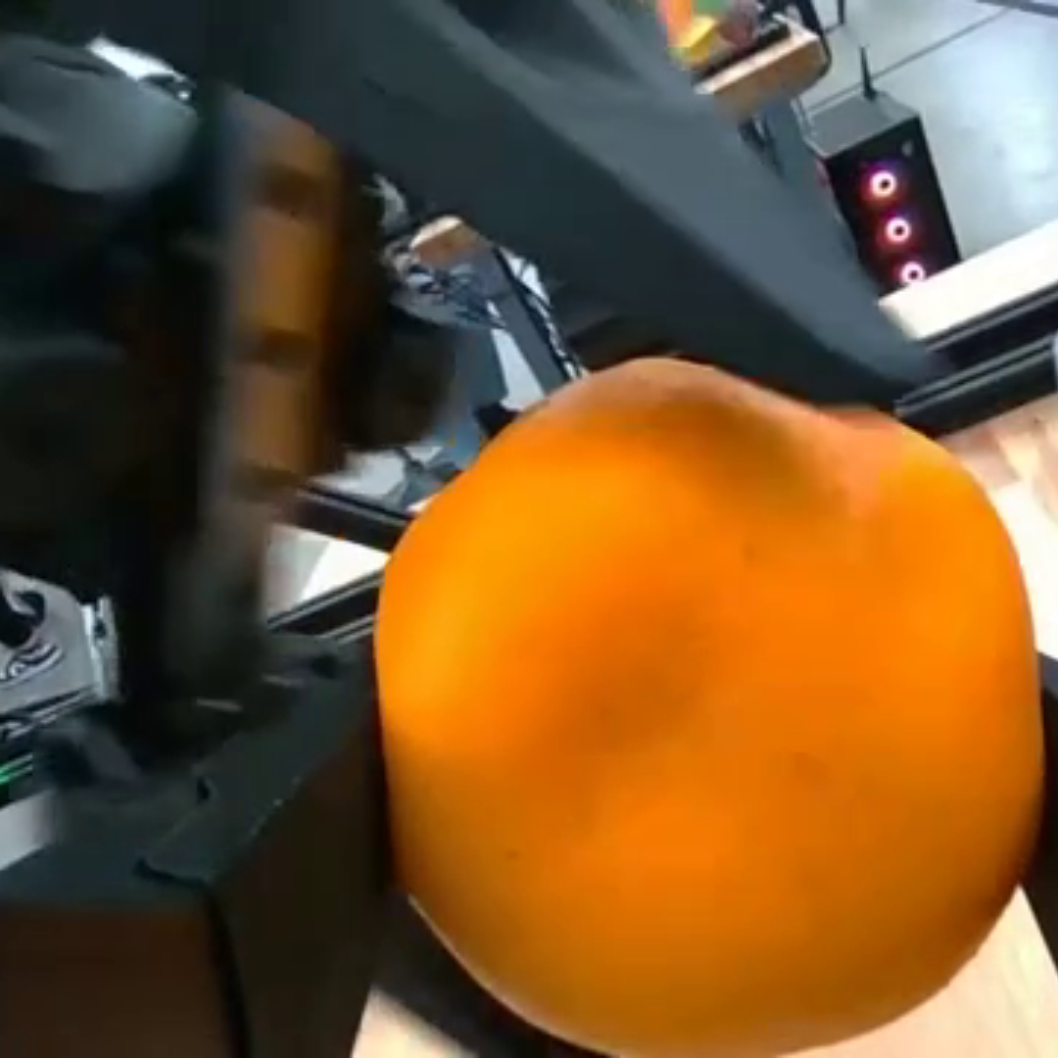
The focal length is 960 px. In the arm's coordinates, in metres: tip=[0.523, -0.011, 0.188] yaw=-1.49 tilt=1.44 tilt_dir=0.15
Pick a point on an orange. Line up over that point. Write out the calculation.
Orange: pixel (709, 706)
Going straight down, the gripper lands at: (708, 685)
Gap right in the picture: about 0.003 m
Gap up in the picture: about -0.019 m
Picture right, in the arm's axes = (cos(yaw), sin(yaw)) = (cos(-1.49), sin(-1.49)) = (0.081, -0.997)
Picture up, in the arm's axes = (-sin(yaw), cos(yaw)) = (0.997, 0.081)
Move = gap right * picture right + gap up * picture up = 0.003 * (0.081, -0.997) + (-0.019) * (0.997, 0.081) = (-0.019, -0.005) m
New position = tip + move = (0.523, -0.011) + (-0.019, -0.005) = (0.504, -0.016) m
Distance to move = sqrt((-0.019)^2 + (-0.005)^2) = 0.01965 m
Lined up before the move (within 0.02 m)? 0.01965 < 0.02, so yes
